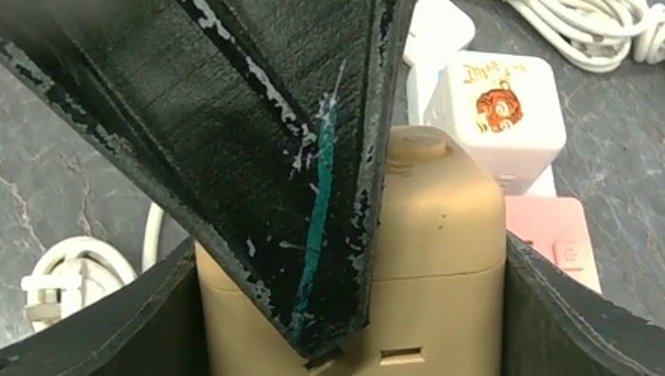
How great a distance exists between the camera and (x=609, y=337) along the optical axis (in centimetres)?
8.4

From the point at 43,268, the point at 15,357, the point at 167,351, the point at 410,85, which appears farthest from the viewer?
the point at 410,85

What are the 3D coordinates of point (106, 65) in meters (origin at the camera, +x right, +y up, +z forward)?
(-0.032, 0.017, 0.093)

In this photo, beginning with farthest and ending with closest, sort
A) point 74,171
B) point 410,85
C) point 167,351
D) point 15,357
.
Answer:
point 410,85, point 74,171, point 167,351, point 15,357

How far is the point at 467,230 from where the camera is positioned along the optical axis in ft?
0.37

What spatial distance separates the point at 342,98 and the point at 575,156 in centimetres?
36.1

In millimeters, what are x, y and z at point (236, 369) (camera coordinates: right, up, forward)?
(-17, -32, 119)

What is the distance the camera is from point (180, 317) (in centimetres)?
11.2

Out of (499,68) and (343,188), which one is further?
(499,68)

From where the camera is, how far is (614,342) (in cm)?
8.2

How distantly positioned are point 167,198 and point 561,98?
0.39 m

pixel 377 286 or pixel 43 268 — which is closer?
pixel 377 286

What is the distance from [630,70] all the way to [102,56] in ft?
1.47

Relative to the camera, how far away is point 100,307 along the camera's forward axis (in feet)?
0.33

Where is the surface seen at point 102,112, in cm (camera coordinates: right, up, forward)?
(-3.2, 1.1, 9.3)

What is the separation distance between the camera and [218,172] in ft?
0.32

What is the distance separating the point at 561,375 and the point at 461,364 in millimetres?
30

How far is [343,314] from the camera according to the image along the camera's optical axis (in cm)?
10.6

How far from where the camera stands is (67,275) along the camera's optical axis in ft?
0.98

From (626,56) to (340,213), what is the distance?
1.430 feet

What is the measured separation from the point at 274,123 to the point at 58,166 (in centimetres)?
30.1

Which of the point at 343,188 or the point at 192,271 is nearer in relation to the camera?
the point at 343,188

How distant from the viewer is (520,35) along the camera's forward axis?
1.500ft
